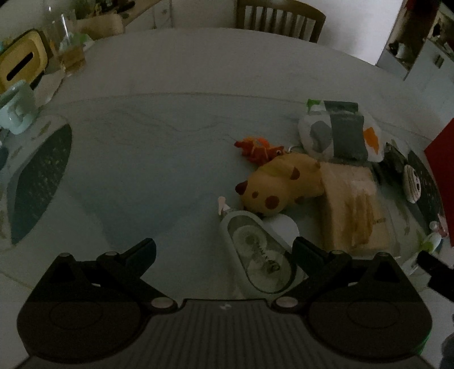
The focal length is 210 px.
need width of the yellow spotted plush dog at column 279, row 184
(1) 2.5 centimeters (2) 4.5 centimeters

2

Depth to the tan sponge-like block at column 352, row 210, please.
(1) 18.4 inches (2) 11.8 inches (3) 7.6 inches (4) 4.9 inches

3

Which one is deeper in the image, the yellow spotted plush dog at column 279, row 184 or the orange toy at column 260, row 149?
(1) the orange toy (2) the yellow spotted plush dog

1

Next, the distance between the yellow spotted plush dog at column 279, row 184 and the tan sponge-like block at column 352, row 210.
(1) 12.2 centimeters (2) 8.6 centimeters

2

